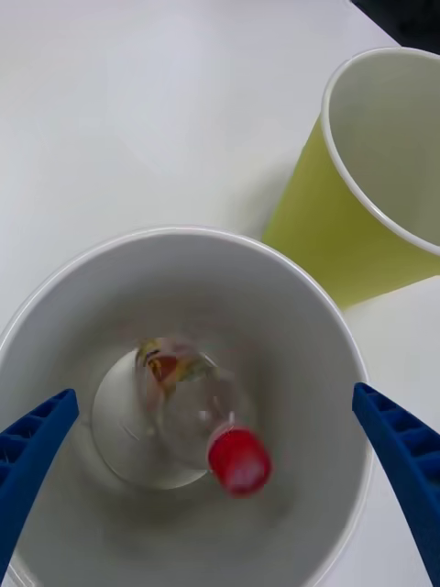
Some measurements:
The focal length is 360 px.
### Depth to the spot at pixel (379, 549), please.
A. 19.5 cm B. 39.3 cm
B

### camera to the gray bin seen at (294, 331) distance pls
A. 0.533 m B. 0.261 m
B

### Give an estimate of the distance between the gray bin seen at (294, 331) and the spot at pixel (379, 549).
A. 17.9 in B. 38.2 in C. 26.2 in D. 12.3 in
D

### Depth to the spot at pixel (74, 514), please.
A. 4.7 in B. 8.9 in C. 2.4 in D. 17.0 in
B

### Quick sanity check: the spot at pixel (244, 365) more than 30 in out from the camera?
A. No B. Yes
A

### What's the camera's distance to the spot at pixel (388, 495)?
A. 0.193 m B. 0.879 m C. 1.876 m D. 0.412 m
D

